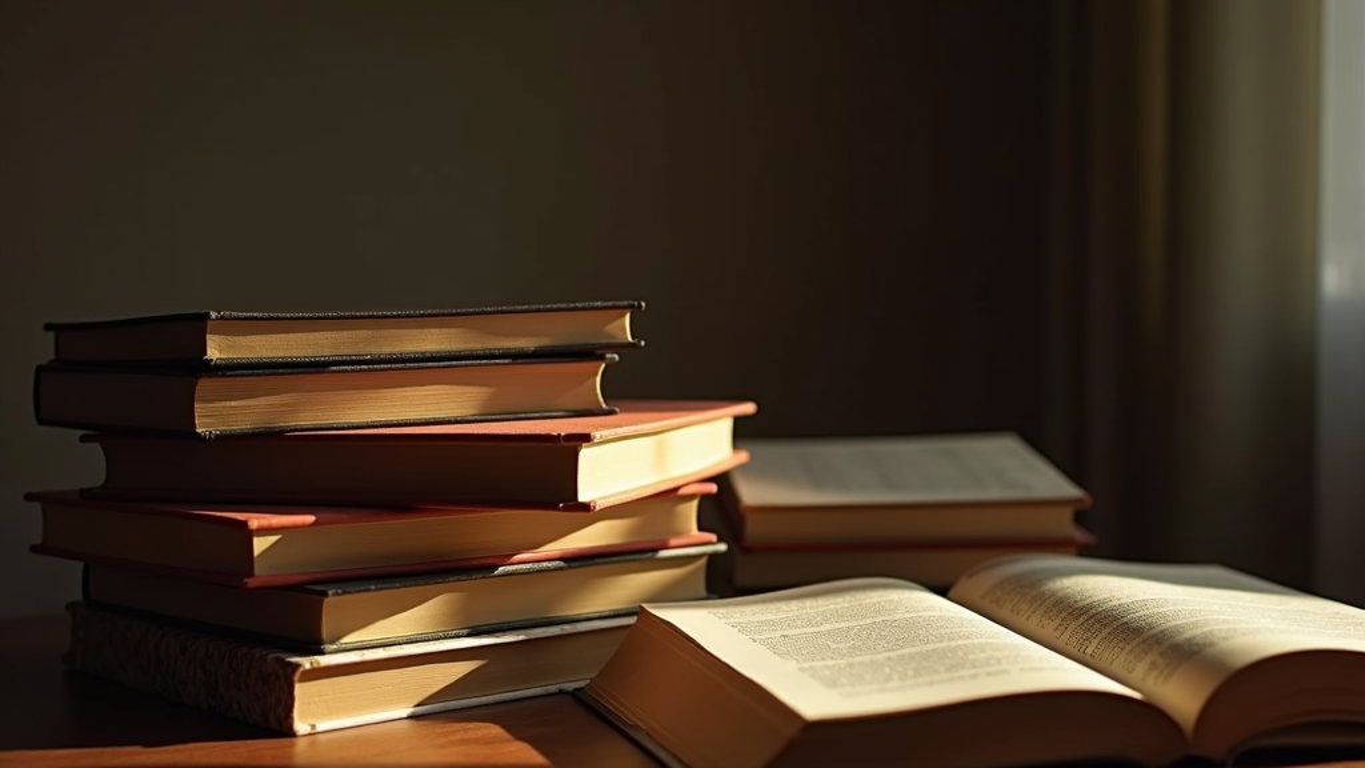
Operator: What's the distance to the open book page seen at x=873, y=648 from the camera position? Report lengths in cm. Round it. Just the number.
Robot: 72
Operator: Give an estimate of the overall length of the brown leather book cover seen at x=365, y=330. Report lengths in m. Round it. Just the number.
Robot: 0.21
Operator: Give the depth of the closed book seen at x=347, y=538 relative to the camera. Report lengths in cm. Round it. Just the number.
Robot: 76
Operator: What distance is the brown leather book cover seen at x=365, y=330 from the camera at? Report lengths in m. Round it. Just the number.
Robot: 0.79
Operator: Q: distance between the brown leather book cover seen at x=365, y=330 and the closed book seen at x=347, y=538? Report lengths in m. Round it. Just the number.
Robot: 0.08
